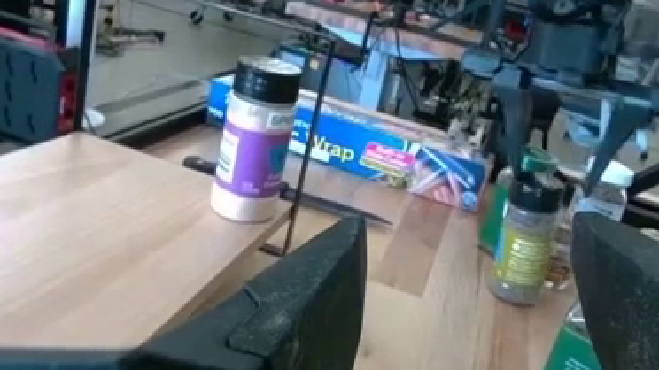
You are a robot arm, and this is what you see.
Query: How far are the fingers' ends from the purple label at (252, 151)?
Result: ~303 millimetres.
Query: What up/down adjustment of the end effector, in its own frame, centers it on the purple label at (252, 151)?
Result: Down by 84 millimetres.
